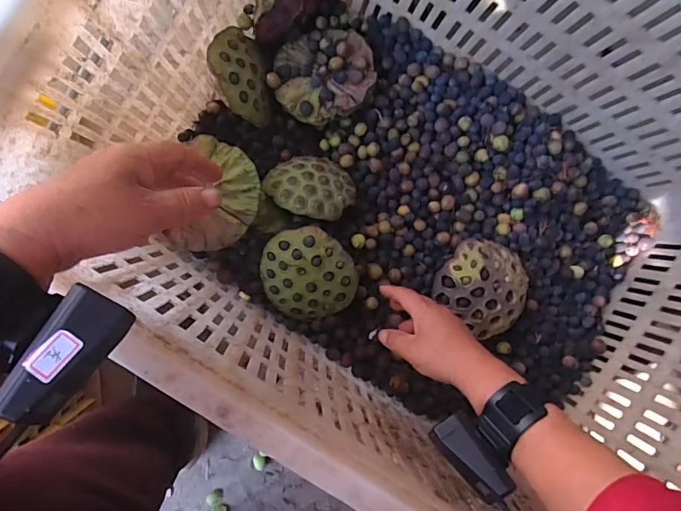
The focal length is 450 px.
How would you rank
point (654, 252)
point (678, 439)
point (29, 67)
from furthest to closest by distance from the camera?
point (654, 252)
point (678, 439)
point (29, 67)

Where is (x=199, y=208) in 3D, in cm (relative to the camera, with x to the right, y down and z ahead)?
(-9.3, -3.1, 29.2)

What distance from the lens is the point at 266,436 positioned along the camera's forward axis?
307 millimetres

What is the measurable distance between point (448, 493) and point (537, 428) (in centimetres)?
9.9

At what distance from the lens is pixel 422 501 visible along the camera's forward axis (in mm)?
347

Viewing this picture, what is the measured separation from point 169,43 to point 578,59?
445 mm

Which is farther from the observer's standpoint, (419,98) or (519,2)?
(419,98)

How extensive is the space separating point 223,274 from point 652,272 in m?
0.560

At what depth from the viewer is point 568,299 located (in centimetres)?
63.4

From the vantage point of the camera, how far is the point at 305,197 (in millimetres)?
568

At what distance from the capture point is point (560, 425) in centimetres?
36.0

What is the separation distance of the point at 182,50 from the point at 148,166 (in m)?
0.302

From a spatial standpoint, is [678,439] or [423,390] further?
[423,390]

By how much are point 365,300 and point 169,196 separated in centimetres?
35.7

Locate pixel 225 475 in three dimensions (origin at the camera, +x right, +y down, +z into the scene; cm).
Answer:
(-17.7, 33.5, 68.0)

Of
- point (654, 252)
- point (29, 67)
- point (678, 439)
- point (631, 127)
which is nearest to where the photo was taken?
point (29, 67)

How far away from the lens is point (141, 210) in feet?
0.845

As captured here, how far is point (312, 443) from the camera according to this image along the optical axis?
323 millimetres

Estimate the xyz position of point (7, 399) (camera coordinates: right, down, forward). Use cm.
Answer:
(-15.7, 6.8, 20.3)

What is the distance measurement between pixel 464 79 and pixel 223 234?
0.379 meters

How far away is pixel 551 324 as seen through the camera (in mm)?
620

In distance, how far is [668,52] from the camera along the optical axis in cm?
43.9
